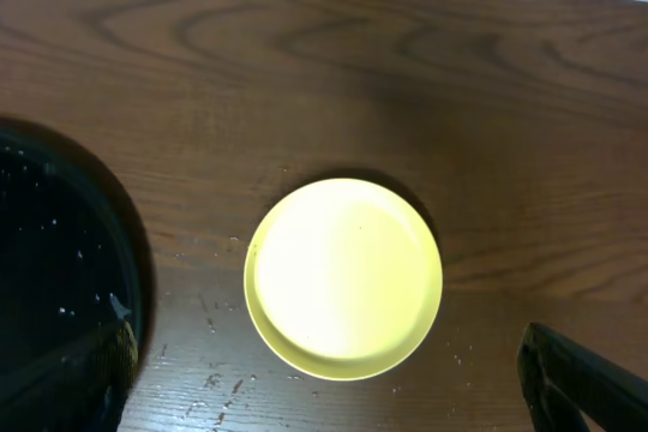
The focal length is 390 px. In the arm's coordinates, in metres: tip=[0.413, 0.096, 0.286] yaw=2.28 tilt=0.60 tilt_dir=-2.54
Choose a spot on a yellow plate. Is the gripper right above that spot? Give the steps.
Yellow plate: pixel (343, 276)
Where the gripper would land: (302, 299)
Gap right in the picture: about 0.041 m
Gap up in the picture: about 0.022 m
Picture right, in the arm's axes = (cos(yaw), sin(yaw)) = (cos(2.28), sin(2.28)) = (-0.651, 0.759)
Picture up, in the arm's axes = (-sin(yaw), cos(yaw)) = (-0.759, -0.651)
Move = gap right * picture right + gap up * picture up = 0.041 * (-0.651, 0.759) + 0.022 * (-0.759, -0.651) = (-0.043, 0.017) m
Goal = tip + move = (0.413, 0.096) + (-0.043, 0.017) = (0.370, 0.113) m
Length of the move = sqrt((-0.043)^2 + 0.017^2) = 0.046 m
Lined up (within 0.02 m)? 0.046 >= 0.02, so no
